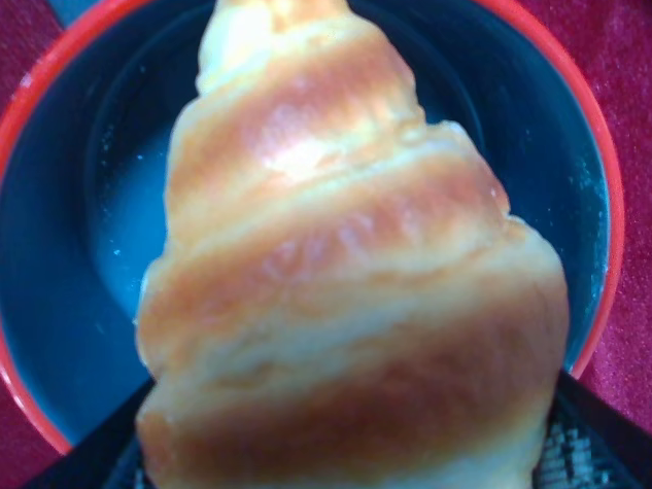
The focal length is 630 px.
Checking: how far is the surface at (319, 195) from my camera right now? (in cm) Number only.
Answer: 8.5
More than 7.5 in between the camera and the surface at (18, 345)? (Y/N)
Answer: N.
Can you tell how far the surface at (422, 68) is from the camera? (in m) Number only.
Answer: 0.194
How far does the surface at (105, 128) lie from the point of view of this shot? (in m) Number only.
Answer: 0.183
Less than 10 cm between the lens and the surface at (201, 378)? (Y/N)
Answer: Y.
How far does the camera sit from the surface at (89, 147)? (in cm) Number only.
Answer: 18.0
